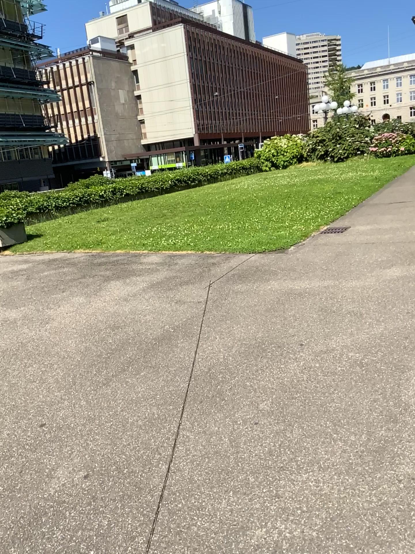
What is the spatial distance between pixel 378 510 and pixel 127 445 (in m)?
1.25

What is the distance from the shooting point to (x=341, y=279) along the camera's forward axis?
476cm

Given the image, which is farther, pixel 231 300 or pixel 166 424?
pixel 231 300

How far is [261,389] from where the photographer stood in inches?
109

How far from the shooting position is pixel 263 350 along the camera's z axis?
330 cm

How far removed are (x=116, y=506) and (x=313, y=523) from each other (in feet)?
2.75

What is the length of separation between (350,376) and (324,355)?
0.35 metres

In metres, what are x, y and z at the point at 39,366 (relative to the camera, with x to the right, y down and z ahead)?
(-1.29, 0.73, 3.53)

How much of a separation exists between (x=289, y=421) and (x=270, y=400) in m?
0.24

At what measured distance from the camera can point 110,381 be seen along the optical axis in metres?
3.15

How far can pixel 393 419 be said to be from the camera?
2.31 meters

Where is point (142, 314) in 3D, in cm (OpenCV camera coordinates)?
(-62, 41, 444)

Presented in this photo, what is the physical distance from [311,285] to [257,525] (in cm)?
313

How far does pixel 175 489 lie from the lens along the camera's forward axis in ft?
6.72

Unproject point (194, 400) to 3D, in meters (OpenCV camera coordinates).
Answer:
(-0.07, 0.78, 2.75)

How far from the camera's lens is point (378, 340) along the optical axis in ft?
10.5

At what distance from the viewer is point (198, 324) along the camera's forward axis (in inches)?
156

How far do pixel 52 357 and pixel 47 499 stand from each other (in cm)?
167

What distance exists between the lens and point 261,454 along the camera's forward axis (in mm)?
2197
